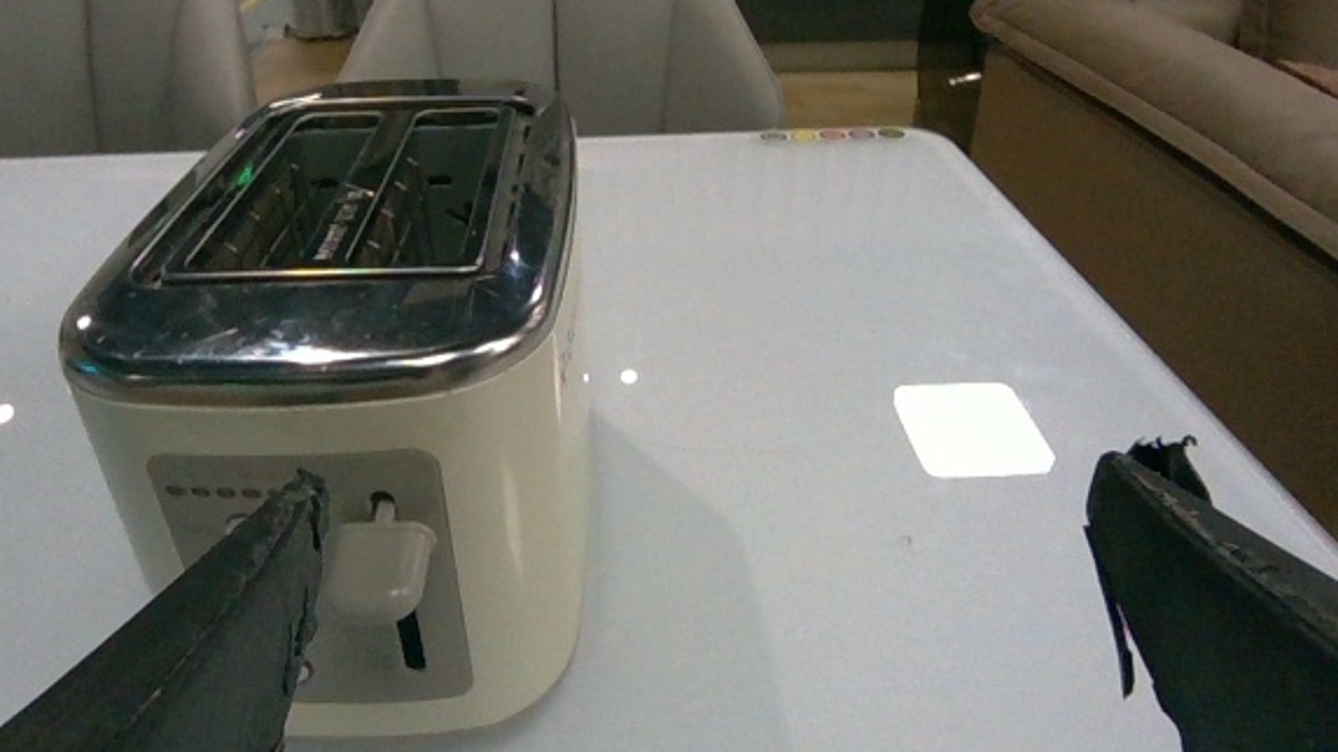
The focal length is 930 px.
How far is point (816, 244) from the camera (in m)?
0.69
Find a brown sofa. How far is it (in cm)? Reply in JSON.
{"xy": [1175, 150], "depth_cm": 118.0}
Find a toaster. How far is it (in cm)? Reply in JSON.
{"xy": [346, 384], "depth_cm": 24.6}
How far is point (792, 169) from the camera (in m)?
0.81
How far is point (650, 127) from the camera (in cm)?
104.0
